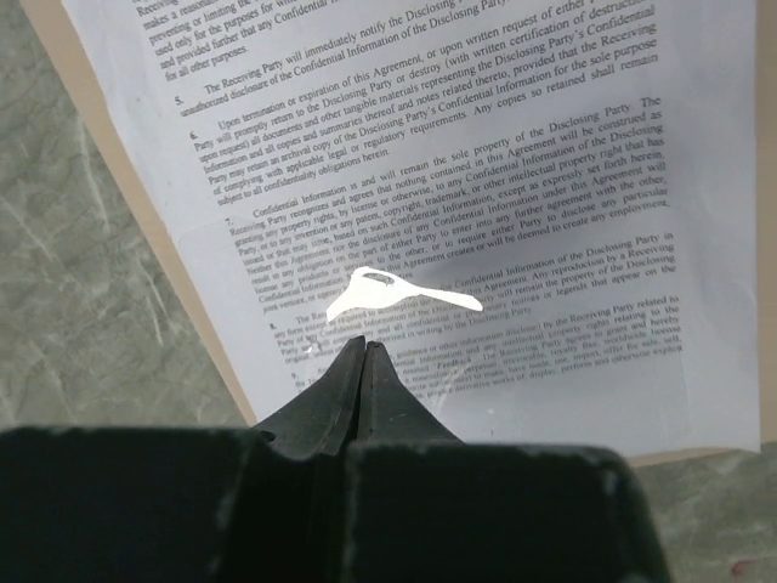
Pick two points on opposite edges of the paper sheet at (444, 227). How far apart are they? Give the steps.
True size ≈ 22.0 cm
Edge pixels: (168, 227), (753, 227)
Size in the image = 753 - 168 = 585 px
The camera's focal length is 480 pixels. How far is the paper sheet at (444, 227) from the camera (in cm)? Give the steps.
Distance = focal length · true size / size in the image = 480 · 22.0 / 585 = 18.1 cm
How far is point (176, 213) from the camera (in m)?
0.190
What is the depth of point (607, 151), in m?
0.162
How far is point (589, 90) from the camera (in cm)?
15.6
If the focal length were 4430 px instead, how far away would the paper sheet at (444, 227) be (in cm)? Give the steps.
Distance = focal length · true size / size in the image = 4430 · 22.0 / 585 = 166.6 cm
